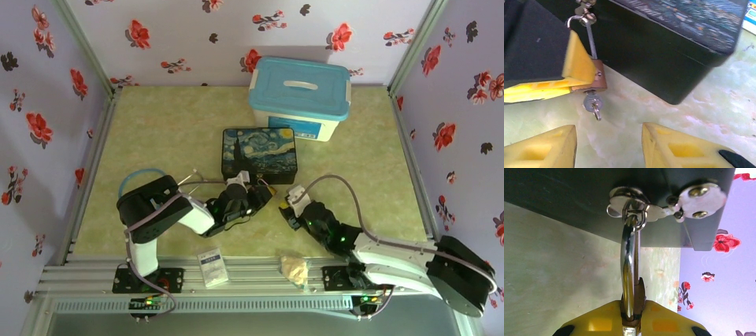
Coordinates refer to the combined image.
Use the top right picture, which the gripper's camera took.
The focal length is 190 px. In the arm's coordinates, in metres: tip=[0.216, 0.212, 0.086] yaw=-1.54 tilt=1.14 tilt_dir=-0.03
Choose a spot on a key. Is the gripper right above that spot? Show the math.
Key: at (591, 104)
Going straight down, the gripper lands at: (598, 165)
Offset right in the picture ≈ -0.008 m
Offset up in the picture ≈ 0.036 m
Picture right, in the arm's axes = (cos(yaw), sin(yaw)) = (cos(-1.54), sin(-1.54)) = (0.031, -1.000)
Picture up, in the arm's axes = (-sin(yaw), cos(yaw)) = (1.000, 0.031)
Move = offset right × picture right + offset up × picture up = -0.008 × (0.031, -1.000) + 0.036 × (1.000, 0.031) = (0.036, 0.009) m
Target = tip + move = (0.216, 0.212) + (0.036, 0.009) = (0.252, 0.221) m
Length of the move = √(0.036² + 0.009²) = 0.037 m
Lined up (within 0.02 m)? 0.037 ≥ 0.02, so no
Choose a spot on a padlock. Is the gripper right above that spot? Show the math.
Padlock: at (598, 79)
Going straight down, the gripper lands at: (598, 165)
Offset right in the picture ≈ -0.003 m
Offset up in the picture ≈ 0.052 m
Picture right, in the arm's axes = (cos(yaw), sin(yaw)) = (cos(-1.54), sin(-1.54)) = (0.031, -1.000)
Picture up, in the arm's axes = (-sin(yaw), cos(yaw)) = (1.000, 0.031)
Move = offset right × picture right + offset up × picture up = -0.003 × (0.031, -1.000) + 0.052 × (1.000, 0.031) = (0.052, 0.005) m
Target = tip + move = (0.216, 0.212) + (0.052, 0.005) = (0.268, 0.217) m
Length of the move = √(0.052² + 0.005²) = 0.052 m
Lined up (within 0.02 m)? 0.052 ≥ 0.02, so no
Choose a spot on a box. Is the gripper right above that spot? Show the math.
Box: at (666, 6)
Going straight down, the gripper lands at: (598, 165)
Offset right in the picture ≈ 0.048 m
Offset up in the picture ≈ 0.098 m
Picture right, in the arm's axes = (cos(yaw), sin(yaw)) = (cos(-1.54), sin(-1.54)) = (0.031, -1.000)
Picture up, in the arm's axes = (-sin(yaw), cos(yaw)) = (1.000, 0.031)
Move = offset right × picture right + offset up × picture up = 0.048 × (0.031, -1.000) + 0.098 × (1.000, 0.031) = (0.099, -0.045) m
Target = tip + move = (0.216, 0.212) + (0.099, -0.045) = (0.315, 0.167) m
Length of the move = √(0.099² + (-0.045)²) = 0.109 m
Lined up (within 0.02 m)? 0.109 ≥ 0.02, so no
